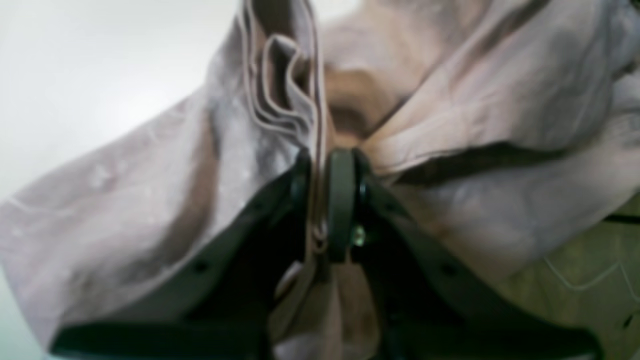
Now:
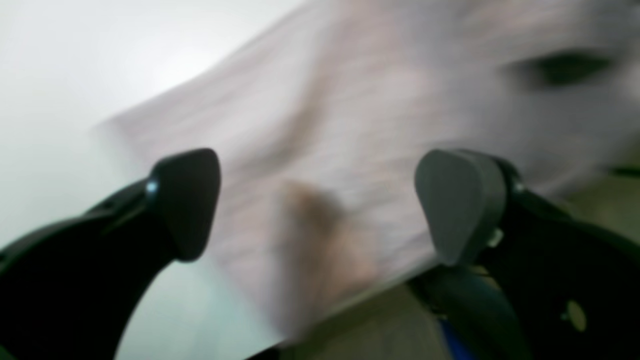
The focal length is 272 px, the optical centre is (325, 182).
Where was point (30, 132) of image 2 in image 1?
out of view
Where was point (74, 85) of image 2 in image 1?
out of view
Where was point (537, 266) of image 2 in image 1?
on the gripper
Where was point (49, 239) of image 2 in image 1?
on the gripper
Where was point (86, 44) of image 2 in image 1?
out of view
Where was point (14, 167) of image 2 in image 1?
out of view
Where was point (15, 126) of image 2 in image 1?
out of view
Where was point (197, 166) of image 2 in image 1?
on the gripper
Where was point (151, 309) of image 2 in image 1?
out of view
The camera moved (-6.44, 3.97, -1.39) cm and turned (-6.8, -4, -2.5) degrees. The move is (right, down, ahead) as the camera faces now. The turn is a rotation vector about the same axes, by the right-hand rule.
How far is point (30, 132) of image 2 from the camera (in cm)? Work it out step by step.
Same point in image 1: out of view, so can't triangulate
Estimated depth ~ 18.8 cm
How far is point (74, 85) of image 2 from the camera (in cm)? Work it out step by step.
Same point in image 1: out of view, so can't triangulate
Estimated depth ~ 18.2 cm
